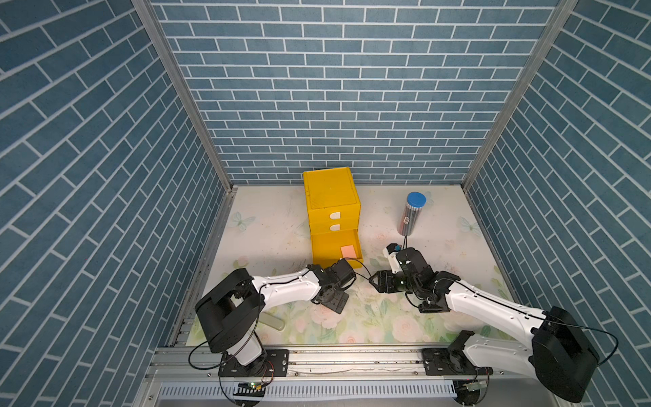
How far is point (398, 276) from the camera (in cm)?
73.8
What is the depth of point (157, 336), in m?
0.778
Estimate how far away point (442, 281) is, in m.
0.621
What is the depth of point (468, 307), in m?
0.548
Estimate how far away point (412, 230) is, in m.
1.037
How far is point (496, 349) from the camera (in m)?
0.567
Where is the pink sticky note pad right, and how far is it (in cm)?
(349, 251), 98.4 cm
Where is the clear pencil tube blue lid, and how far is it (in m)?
(416, 200), 0.919 m
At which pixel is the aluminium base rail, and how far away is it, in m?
(392, 375), 0.743 m
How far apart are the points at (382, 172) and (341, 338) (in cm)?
75.8
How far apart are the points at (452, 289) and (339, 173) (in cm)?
56.7
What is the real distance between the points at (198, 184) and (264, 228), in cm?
31.4
